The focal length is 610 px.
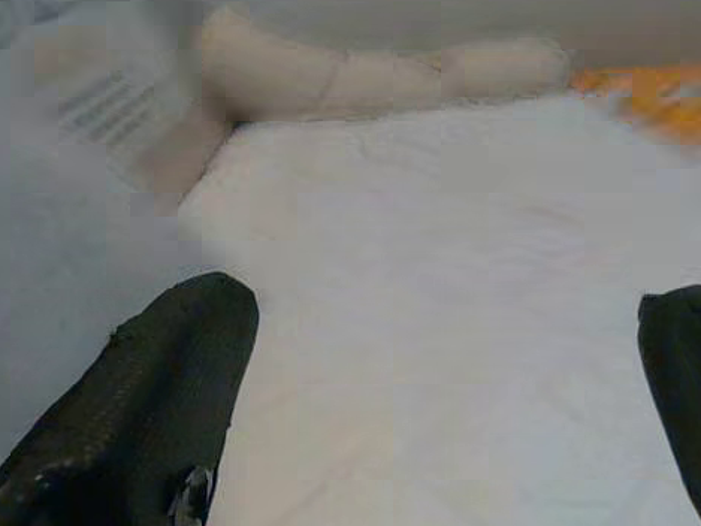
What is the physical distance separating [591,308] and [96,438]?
0.506 m

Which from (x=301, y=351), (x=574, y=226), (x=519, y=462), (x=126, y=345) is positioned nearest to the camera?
(x=126, y=345)

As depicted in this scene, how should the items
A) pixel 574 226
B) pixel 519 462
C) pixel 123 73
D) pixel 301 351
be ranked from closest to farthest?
pixel 519 462 < pixel 301 351 < pixel 574 226 < pixel 123 73

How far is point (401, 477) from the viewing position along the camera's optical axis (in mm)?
366

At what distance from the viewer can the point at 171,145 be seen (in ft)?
2.965

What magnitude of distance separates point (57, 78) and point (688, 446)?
72.8 centimetres

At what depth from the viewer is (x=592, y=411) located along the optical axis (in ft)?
1.311

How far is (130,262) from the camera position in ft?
1.314

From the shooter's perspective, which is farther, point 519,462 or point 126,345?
point 519,462

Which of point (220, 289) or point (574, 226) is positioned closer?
point (220, 289)

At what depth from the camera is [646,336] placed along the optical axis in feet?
0.308

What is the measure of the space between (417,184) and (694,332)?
74.1 cm

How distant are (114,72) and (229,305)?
808 mm

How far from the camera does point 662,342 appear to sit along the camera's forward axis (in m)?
0.088

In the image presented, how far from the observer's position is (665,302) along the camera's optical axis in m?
0.088

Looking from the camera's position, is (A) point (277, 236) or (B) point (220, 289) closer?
(B) point (220, 289)

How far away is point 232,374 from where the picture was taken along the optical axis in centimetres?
9.3

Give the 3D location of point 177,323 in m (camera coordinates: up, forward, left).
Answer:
(-0.008, 0.081, 0.022)

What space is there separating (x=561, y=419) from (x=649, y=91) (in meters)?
0.912

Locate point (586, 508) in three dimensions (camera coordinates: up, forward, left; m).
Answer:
(-0.139, 0.332, -0.133)

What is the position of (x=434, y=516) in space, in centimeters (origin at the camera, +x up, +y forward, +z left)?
(-14.3, 33.8, -4.7)

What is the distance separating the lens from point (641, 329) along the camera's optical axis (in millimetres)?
97

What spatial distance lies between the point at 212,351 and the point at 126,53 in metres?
0.877
